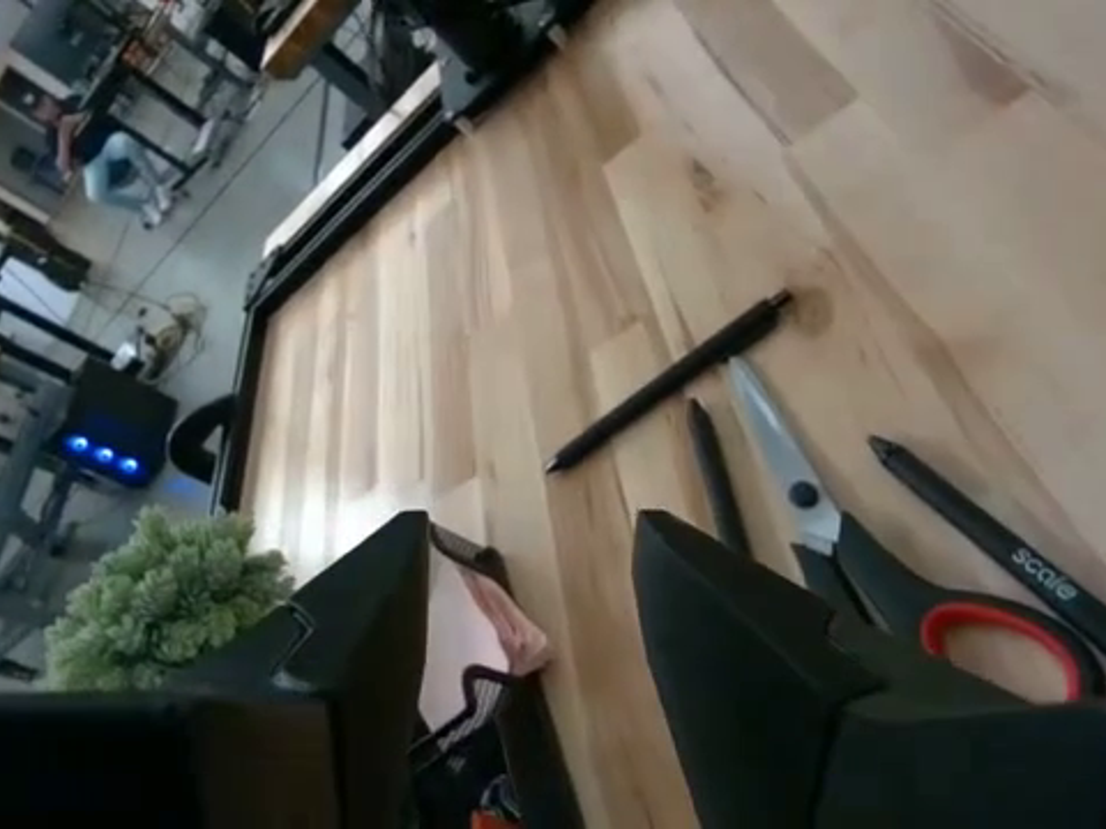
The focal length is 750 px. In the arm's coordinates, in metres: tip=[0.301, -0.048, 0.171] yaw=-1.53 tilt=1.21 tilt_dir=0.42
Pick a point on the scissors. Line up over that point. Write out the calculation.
Scissors: pixel (853, 572)
Going straight down, the gripper lands at: (975, 790)
Offset right in the image ≈ -0.010 m
Offset up in the image ≈ 0.071 m
Image right, in the arm's axes = (cos(yaw), sin(yaw)) = (cos(-1.53), sin(-1.53)) = (0.041, -0.999)
Image up, in the arm's axes = (-sin(yaw), cos(yaw)) = (0.999, 0.041)
Move = offset right · image right + offset up · image up = -0.010 · (0.041, -0.999) + 0.071 · (0.999, 0.041) = (0.071, 0.013) m
New position = tip + move = (0.301, -0.048) + (0.071, 0.013) = (0.372, -0.035) m
Distance to move = √(0.071² + 0.013²) = 0.072 m
Lined up to begin with (within 0.02 m)? 0.072 ≥ 0.02, so no
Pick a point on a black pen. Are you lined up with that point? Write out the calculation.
Black pen: pixel (752, 325)
Going straight down, the gripper lands at: (975, 790)
Offset right in the image ≈ -0.012 m
Offset up in the image ≈ 0.197 m
Image right, in the arm's axes = (cos(yaw), sin(yaw)) = (cos(-1.53), sin(-1.53)) = (0.041, -0.999)
Image up, in the arm's axes = (-sin(yaw), cos(yaw)) = (0.999, 0.041)
Move = offset right · image right + offset up · image up = -0.012 · (0.041, -0.999) + 0.197 · (0.999, 0.041) = (0.196, 0.020) m
New position = tip + move = (0.301, -0.048) + (0.196, 0.020) = (0.497, -0.028) m
Distance to move = √(0.196² + 0.020²) = 0.197 m
Lined up (within 0.02 m)? 0.197 ≥ 0.02, so no
